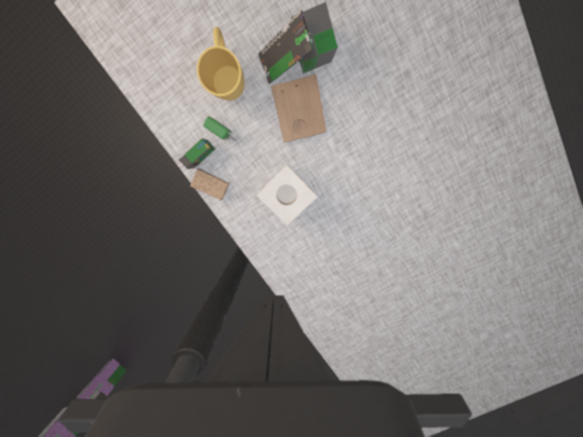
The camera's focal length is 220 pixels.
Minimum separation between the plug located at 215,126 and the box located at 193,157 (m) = 0.019
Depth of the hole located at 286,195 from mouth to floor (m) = 0.025
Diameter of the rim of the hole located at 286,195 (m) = 0.039
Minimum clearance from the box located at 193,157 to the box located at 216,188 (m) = 0.006
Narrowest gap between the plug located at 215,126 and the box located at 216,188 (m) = 0.074
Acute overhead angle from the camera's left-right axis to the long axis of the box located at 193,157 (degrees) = 39
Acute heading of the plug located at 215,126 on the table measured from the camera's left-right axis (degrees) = 34
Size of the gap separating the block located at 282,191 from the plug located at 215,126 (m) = 0.100
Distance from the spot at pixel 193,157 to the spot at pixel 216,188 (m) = 0.069
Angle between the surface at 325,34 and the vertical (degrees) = 90
